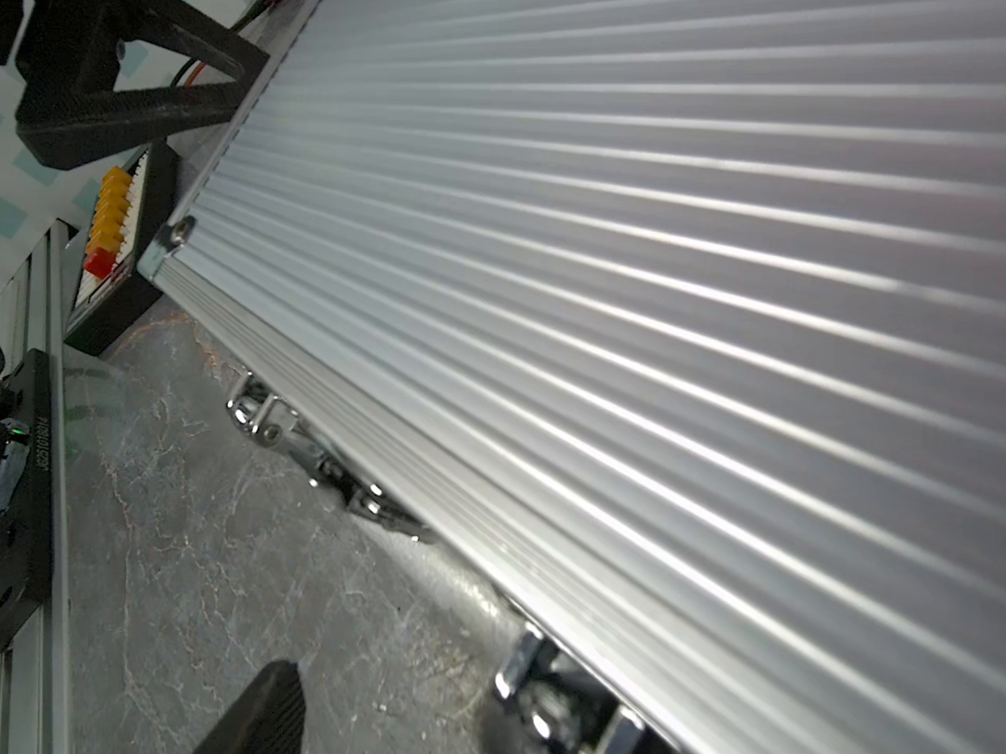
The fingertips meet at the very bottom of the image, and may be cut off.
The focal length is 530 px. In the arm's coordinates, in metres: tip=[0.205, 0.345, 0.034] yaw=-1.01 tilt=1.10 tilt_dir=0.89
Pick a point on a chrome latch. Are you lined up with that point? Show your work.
Chrome latch: pixel (568, 721)
Where the gripper would land, going straight down: (513, 709)
Offset right in the image ≈ 0.012 m
Offset up in the image ≈ -0.003 m
Image right, in the arm's axes = (cos(yaw), sin(yaw)) = (cos(-1.01), sin(-1.01)) = (0.532, -0.847)
Image up, in the arm's axes = (-sin(yaw), cos(yaw)) = (0.847, 0.532)
Move = offset right × image right + offset up × image up = 0.012 × (0.532, -0.847) + (-0.003) × (0.847, 0.532) = (0.004, -0.012) m
New position = tip + move = (0.205, 0.345) + (0.004, -0.012) = (0.209, 0.333) m
Length of the move = √(0.004² + (-0.012)²) = 0.013 m
Lined up (within 0.02 m)? 0.013 < 0.02, so yes
